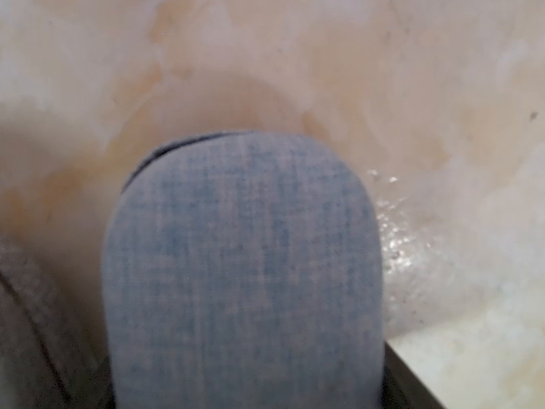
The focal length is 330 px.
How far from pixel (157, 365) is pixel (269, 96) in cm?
Looks like 6.2 cm.
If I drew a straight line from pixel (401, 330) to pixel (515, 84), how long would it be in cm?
It's about 7.2 cm.
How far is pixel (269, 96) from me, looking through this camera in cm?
The depth is 8.4 cm.
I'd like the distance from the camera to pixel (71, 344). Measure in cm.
8.4 cm from the camera.
